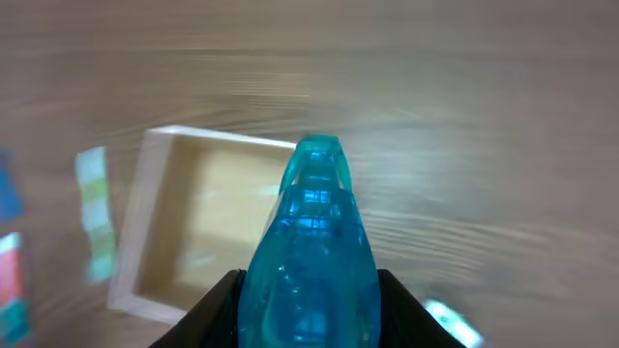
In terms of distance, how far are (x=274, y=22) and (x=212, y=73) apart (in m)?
0.12

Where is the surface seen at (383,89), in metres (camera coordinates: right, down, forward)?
(0.101, -0.109, 0.410)

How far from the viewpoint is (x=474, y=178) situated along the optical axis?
1.219 feet

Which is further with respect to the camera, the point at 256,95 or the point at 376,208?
the point at 256,95

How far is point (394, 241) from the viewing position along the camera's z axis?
0.38 meters

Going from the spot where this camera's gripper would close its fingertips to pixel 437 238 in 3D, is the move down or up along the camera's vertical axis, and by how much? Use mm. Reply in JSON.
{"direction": "down", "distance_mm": 42}

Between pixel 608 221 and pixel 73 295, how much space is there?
68.1cm

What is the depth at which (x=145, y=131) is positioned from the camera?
18.36 inches

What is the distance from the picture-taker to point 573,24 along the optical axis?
38.0cm

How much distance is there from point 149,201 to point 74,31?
398 millimetres

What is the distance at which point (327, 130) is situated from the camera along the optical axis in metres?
0.41

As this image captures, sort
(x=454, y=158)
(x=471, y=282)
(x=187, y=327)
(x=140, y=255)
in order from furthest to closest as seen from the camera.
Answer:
(x=454, y=158)
(x=471, y=282)
(x=140, y=255)
(x=187, y=327)

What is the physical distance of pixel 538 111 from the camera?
371mm

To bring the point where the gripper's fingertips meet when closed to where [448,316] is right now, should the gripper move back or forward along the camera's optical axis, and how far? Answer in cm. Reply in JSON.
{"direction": "forward", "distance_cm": 23.6}

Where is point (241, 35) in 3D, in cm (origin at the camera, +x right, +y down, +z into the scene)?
(-9.7, -20.4, 46.4)

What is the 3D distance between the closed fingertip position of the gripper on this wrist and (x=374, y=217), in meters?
0.30

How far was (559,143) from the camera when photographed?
36.1 cm

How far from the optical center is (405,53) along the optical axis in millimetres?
413

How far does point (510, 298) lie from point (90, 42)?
0.70m

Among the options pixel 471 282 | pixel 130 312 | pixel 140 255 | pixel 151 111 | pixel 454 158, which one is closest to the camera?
pixel 140 255

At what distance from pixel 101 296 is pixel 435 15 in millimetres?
597

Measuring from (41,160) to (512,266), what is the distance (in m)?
0.68

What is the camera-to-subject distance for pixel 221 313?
0.220ft

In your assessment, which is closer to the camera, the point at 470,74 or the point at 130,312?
the point at 470,74

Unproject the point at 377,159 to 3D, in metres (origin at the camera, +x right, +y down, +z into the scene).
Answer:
(0.090, -0.017, 0.397)

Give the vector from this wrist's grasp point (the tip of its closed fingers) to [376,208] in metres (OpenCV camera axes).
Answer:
(0.086, 0.009, 0.292)

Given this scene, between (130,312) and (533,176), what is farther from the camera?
(130,312)
